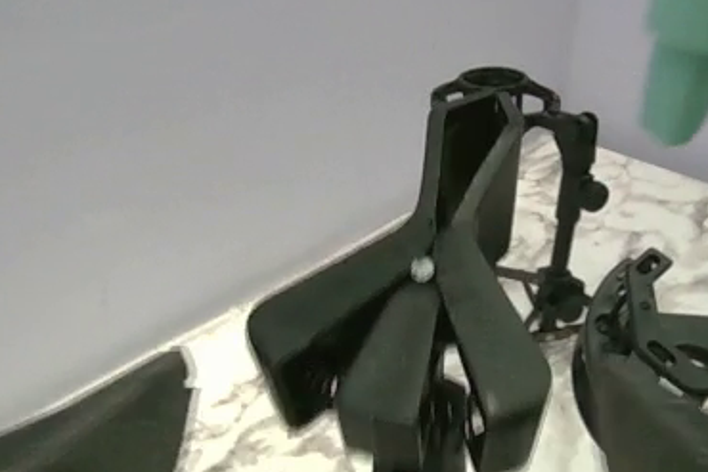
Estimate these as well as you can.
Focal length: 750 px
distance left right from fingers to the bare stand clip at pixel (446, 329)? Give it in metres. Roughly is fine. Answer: 0.01 to the right
